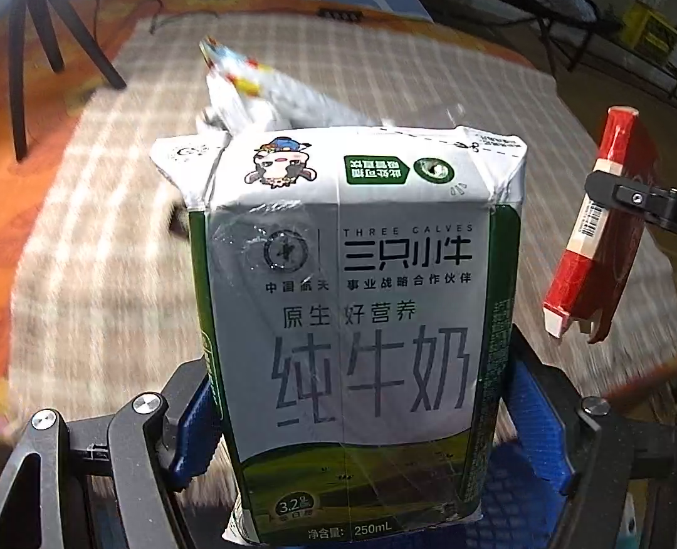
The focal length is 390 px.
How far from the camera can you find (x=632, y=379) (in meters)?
0.26

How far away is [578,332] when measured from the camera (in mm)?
272

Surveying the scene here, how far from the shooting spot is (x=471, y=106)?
409mm

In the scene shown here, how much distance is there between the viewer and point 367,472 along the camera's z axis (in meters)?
0.10

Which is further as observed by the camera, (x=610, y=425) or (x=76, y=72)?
(x=76, y=72)

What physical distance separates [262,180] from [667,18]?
2.56 m

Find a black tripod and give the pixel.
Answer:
(18, 40)

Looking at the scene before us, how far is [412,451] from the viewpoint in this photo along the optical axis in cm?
9.6

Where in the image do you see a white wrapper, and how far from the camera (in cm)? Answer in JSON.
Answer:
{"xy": [266, 94], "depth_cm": 26.9}

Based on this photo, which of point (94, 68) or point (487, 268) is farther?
point (94, 68)

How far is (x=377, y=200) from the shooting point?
7.8cm

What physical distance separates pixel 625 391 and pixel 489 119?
33.3cm

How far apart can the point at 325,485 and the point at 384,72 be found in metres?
0.43

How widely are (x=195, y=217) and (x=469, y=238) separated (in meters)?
0.06

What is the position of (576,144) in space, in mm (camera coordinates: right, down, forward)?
(327, -172, 439)

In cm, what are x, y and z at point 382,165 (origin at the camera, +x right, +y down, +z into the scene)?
(0.9, -2.4, 8.2)

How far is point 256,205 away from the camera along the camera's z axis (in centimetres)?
7.5

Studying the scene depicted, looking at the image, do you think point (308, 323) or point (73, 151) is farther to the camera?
point (73, 151)

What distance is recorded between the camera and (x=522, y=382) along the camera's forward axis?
89 mm
